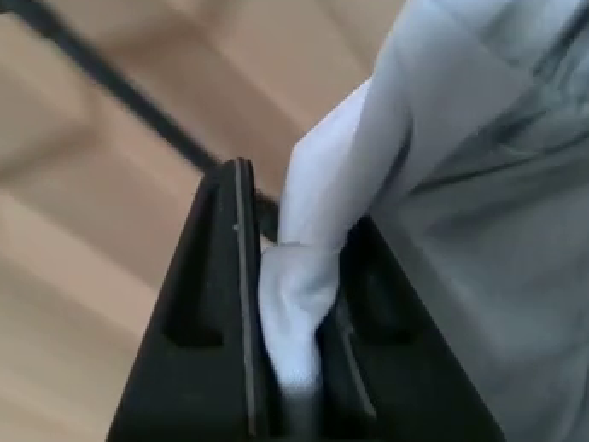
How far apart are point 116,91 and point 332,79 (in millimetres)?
339

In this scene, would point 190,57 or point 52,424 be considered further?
point 52,424

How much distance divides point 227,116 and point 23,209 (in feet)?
0.864

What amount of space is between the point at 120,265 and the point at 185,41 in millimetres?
291

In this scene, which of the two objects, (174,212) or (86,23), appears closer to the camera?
(86,23)

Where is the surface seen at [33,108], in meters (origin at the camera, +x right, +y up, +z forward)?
(-0.287, 0.124, 0.583)

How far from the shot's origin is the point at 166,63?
60.3 centimetres

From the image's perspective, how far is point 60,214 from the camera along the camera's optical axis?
0.632 meters

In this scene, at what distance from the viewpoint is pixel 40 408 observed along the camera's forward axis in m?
0.809

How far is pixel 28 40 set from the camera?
559 millimetres

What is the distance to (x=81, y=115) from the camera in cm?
61.4

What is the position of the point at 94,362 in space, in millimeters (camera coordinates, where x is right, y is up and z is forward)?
(-295, -210, 805)

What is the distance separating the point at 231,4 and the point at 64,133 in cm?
23.9

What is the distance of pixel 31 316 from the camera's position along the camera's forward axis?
729 mm

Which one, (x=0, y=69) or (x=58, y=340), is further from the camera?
(x=58, y=340)

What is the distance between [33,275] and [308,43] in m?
0.457

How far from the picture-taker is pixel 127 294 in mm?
745

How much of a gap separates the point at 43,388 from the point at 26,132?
1.334 feet

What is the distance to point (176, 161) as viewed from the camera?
2.294ft

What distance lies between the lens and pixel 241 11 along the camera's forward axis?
612 mm

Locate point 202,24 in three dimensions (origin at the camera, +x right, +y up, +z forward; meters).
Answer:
(-0.105, 0.225, 0.622)
